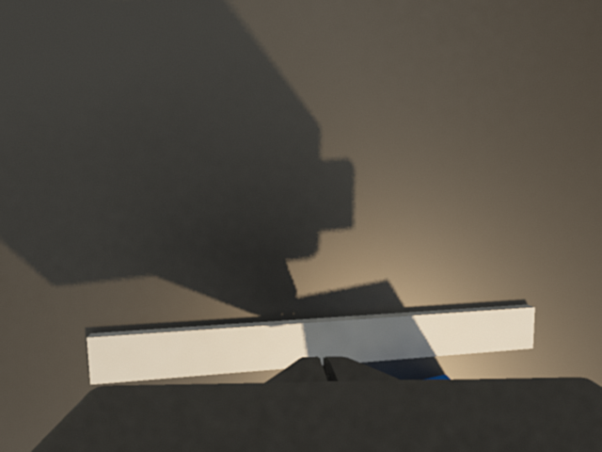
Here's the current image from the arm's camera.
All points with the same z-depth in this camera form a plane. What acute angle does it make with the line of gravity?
79°
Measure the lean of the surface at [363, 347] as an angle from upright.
90°
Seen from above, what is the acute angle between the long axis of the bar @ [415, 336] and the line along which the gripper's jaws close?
1°
